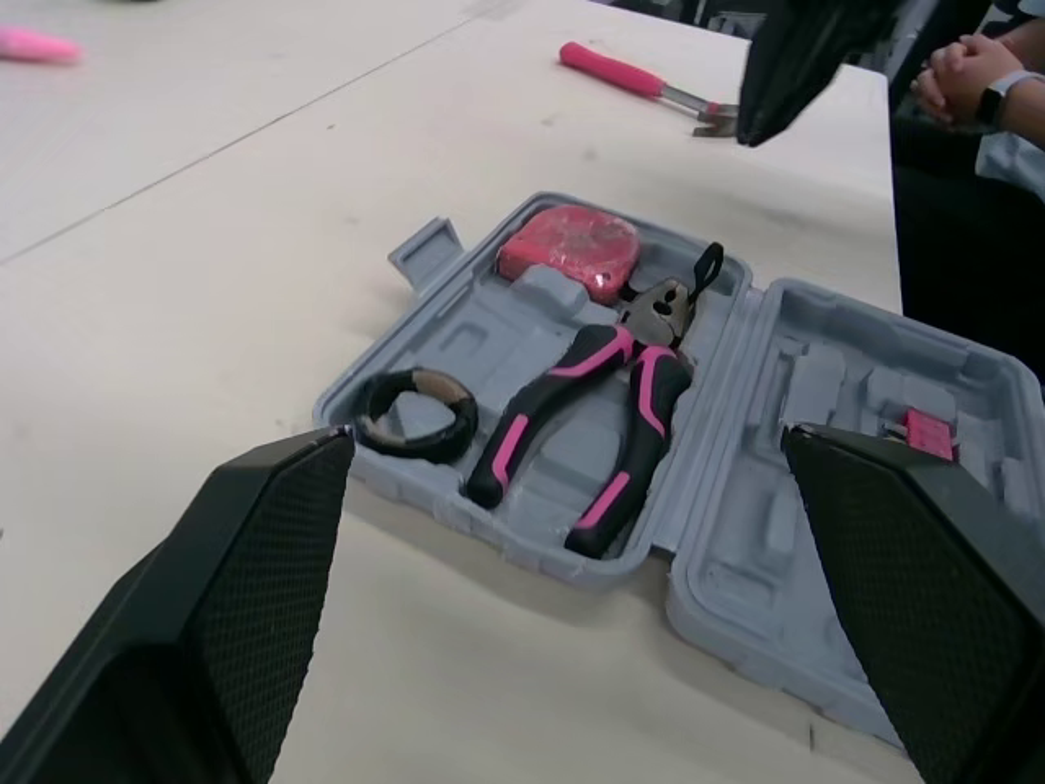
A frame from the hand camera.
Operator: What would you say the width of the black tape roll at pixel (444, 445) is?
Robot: 43 mm.
